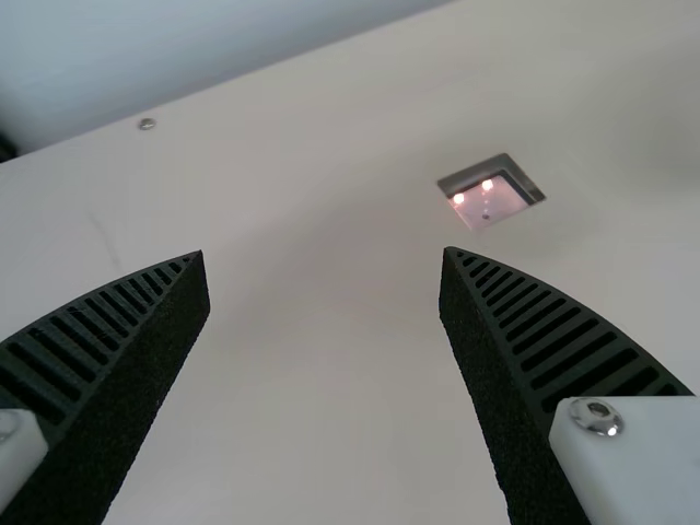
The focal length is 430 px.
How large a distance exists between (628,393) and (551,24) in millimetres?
439

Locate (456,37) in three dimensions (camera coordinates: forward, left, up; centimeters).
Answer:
(41.1, -10.3, 21.1)

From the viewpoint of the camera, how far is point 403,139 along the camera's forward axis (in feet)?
1.14

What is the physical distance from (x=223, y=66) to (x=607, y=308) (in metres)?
0.40

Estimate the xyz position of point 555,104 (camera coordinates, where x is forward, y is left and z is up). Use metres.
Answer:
(0.355, -0.172, 0.127)

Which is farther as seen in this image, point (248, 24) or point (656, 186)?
point (248, 24)

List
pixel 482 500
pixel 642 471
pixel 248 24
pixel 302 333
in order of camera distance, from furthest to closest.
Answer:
pixel 248 24 → pixel 302 333 → pixel 482 500 → pixel 642 471

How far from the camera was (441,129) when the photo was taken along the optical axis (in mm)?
350

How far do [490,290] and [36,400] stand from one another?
3.92 inches

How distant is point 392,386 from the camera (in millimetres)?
249

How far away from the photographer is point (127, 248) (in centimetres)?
31.0

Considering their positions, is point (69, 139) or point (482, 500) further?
point (69, 139)

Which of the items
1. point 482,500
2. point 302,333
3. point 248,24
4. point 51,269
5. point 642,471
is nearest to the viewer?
point 642,471

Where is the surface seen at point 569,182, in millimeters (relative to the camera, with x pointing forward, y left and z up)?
(313, -162, 54)

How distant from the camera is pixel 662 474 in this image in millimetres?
58

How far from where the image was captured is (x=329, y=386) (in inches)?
9.90

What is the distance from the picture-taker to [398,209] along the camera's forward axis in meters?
0.31

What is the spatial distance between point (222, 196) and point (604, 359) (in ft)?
0.97

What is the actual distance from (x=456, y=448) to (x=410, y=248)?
128 mm

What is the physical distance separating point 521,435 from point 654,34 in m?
0.46

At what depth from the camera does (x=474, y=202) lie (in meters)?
0.31

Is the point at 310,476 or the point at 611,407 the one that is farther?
the point at 310,476

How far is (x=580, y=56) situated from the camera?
0.38 m
